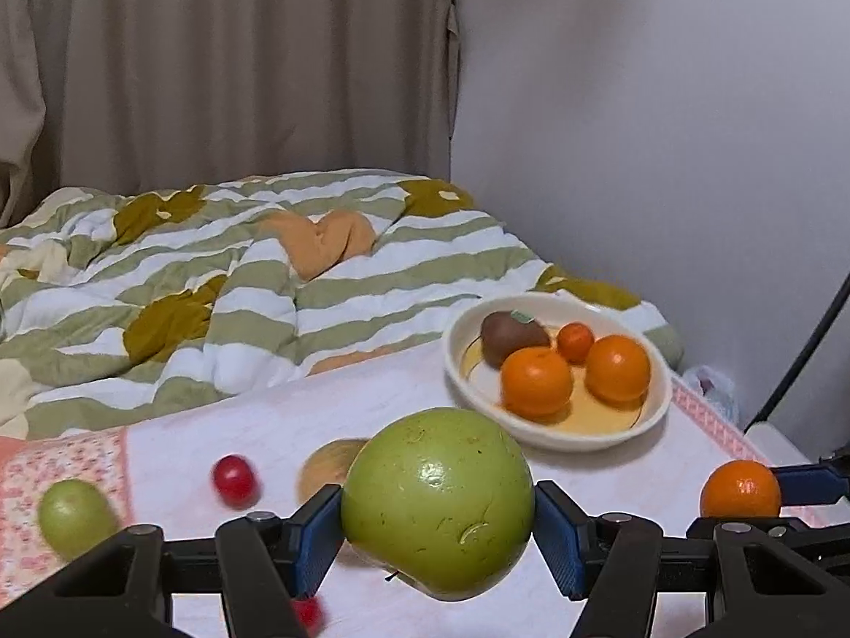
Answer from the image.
the green apple at x=438, y=493 width: 4.8 cm
estimated depth of the white oval dish: 52.3 cm
farthest of the striped quilt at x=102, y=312 and the green apple at x=438, y=493: The striped quilt
